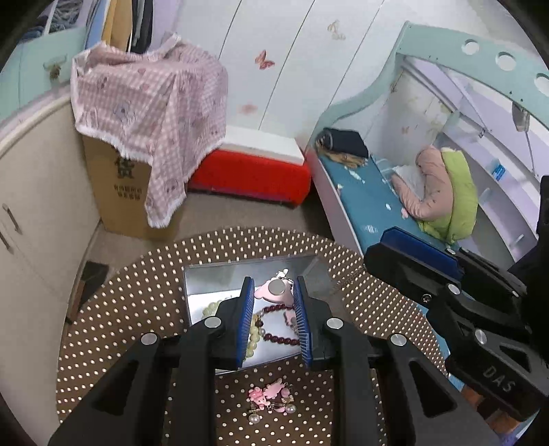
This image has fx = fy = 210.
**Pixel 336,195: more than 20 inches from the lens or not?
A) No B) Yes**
B

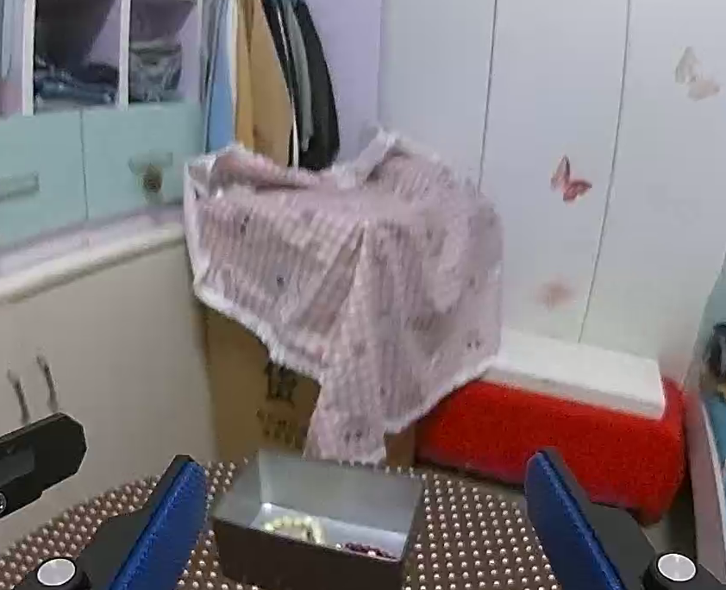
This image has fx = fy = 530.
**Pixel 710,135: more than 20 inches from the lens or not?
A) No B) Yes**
B

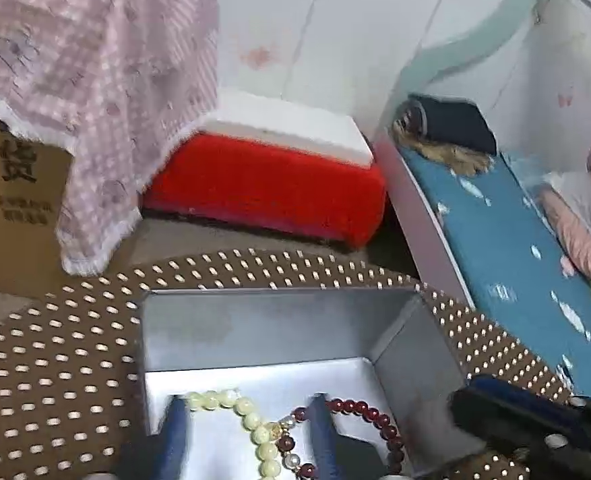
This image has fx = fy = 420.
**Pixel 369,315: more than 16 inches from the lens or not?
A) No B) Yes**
A

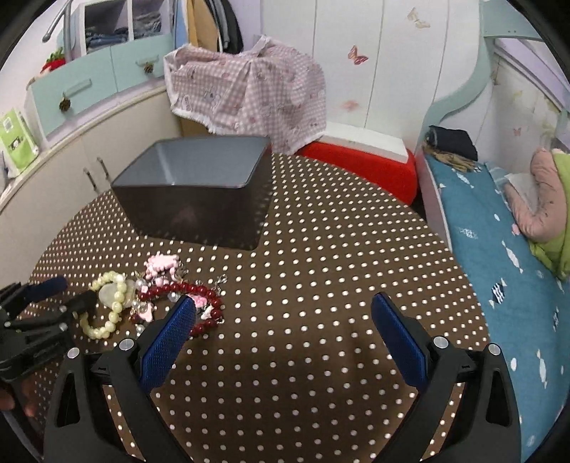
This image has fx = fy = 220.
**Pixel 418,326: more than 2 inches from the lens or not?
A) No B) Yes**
B

